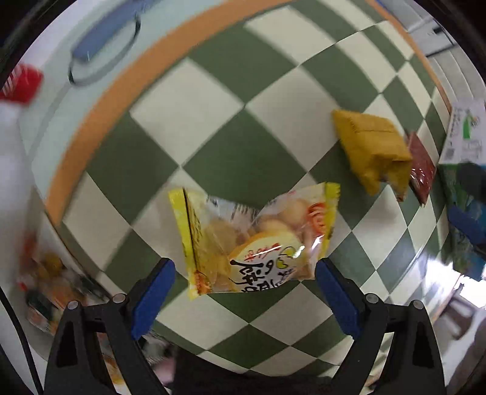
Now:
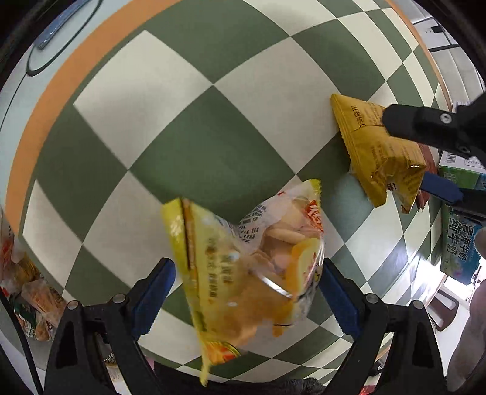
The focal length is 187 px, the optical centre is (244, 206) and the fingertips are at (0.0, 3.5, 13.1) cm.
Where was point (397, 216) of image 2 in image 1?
[399, 209]
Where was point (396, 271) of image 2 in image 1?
[404, 263]
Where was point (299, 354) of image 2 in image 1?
[315, 344]
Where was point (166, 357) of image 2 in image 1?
[191, 340]
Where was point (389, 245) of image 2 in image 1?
[394, 237]
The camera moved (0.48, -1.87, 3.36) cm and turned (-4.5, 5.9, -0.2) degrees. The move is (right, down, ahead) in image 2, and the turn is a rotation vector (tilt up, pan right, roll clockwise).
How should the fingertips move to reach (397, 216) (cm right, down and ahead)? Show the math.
Same point in image 1: (399, 209)
Lens distortion: too large to triangulate
Estimated depth ≈ 14.2 cm
Right of the camera ≈ 15.5 cm
Down from the camera ≈ 1.0 cm
From the fingertips = (right, down, depth) - fingertips = (15.5, 1.0, 14.2) - (0.0, 3.5, 13.1) = (15.5, -2.5, 1.1) cm
Between the fingers? no
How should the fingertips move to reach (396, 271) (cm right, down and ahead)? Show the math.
Same point in image 1: (404, 263)
Lens distortion: large, but it mostly cancels out here
With the camera's turn undone = (404, 263) rotated by (4.5, -5.9, 0.2) degrees = (370, 244)
Disparity in y = 244 - 271 = -27 px
Pixels from centre = 244 - 206 = 38 px
Depth = (focal length · move down - pixels from centre · move ahead) / disparity = (187 · (-1.87) - 38 · 3.36) / (-27) = (-349.69 - 127.68) / (-27) = -477.37 / (-27) = 17.7 cm
Right of the camera ≈ 20.4 cm
Down from the camera ≈ 8.7 cm
From the fingertips = (right, down, depth) - fingertips = (20.4, 8.7, 17.7) - (0.0, 3.5, 13.1) = (20.4, 5.2, 4.6) cm
Between the fingers? no
